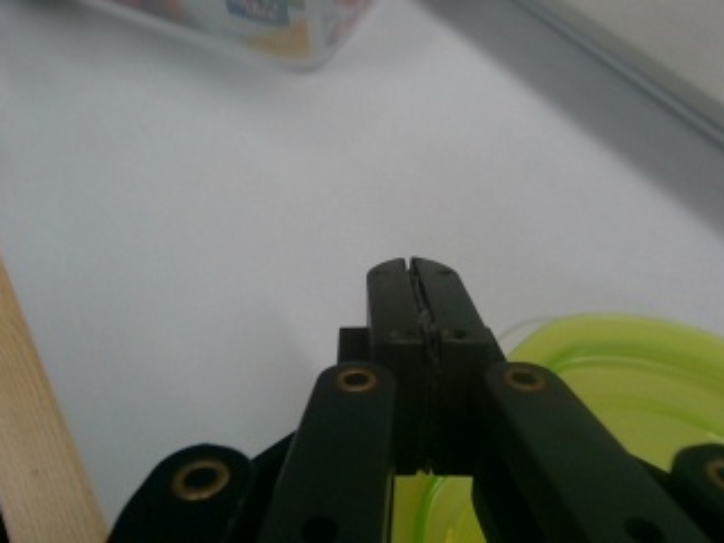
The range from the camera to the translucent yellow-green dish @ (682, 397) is 16.0 cm.
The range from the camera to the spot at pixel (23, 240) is 19.1 cm.
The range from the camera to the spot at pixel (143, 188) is 20.2 cm.
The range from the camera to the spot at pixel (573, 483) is 5.1 cm.
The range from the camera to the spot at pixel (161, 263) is 18.6 cm.
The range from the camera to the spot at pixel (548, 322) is 17.3 cm.
